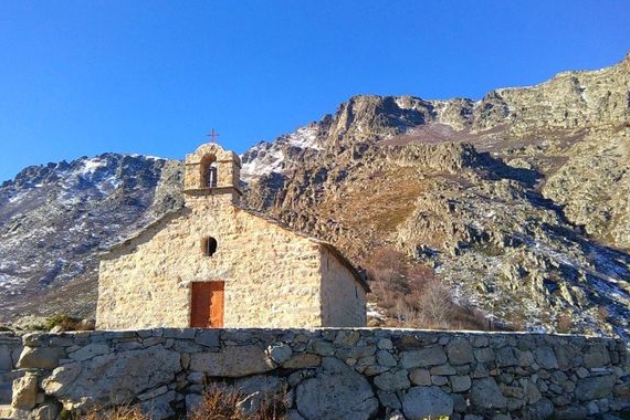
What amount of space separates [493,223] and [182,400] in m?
70.4

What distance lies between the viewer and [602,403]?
32.9 ft

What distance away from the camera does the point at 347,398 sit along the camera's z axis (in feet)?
25.5

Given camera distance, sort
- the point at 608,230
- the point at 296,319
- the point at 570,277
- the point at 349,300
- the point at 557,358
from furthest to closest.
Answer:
the point at 608,230, the point at 570,277, the point at 349,300, the point at 296,319, the point at 557,358

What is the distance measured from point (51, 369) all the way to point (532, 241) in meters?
70.0

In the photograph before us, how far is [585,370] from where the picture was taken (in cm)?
1010

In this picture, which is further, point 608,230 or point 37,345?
point 608,230

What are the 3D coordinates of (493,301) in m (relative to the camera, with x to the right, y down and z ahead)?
(19.68, 10.07, 56.91)

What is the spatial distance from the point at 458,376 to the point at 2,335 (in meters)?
11.0

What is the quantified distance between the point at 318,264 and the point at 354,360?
6.52 m

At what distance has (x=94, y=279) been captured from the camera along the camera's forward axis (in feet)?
260

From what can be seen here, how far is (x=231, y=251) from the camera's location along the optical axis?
1560 cm

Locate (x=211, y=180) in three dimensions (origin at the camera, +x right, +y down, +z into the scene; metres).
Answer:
(-3.42, -0.96, 16.98)

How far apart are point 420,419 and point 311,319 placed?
649cm

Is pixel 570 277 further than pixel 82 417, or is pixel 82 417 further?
pixel 570 277

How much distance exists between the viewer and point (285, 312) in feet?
47.1

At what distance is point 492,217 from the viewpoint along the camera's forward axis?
244 feet

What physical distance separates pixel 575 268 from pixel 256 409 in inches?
2545

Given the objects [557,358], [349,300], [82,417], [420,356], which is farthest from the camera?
[349,300]

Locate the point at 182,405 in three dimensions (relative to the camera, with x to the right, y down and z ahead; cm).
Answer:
(-191, 282, 745)

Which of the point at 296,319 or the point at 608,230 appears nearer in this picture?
the point at 296,319

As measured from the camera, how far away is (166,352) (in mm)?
7542

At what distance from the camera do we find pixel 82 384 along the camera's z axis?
7215 millimetres
